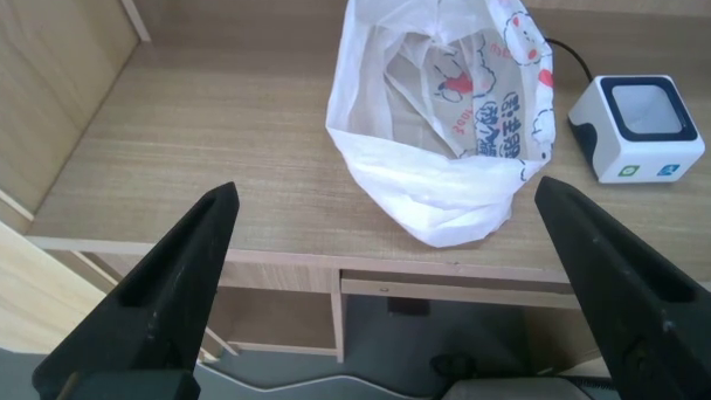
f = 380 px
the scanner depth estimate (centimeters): 41
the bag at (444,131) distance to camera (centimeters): 46
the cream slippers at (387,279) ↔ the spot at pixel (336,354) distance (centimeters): Can't see any cream slippers
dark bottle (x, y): No dark bottle in this image
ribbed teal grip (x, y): Ribbed teal grip not visible
